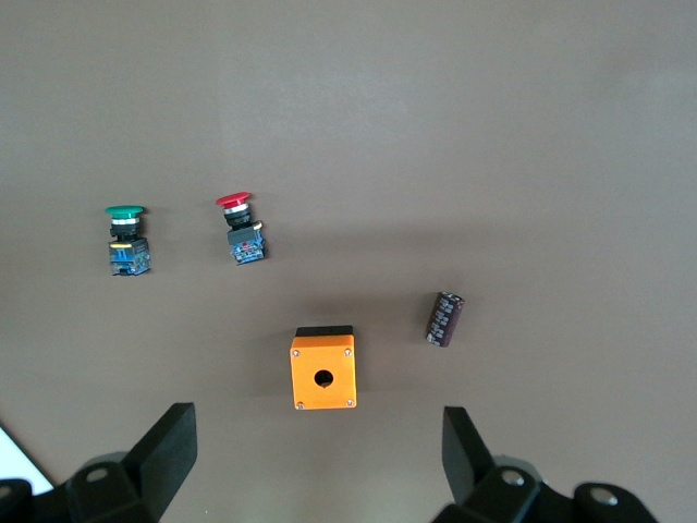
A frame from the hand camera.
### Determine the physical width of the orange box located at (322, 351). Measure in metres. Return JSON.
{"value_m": 0.072}

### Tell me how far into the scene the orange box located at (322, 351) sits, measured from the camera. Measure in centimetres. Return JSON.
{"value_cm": 47.7}

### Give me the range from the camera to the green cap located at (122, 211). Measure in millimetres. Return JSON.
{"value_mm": 461}

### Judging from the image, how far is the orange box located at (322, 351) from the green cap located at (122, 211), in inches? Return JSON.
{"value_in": 10.6}

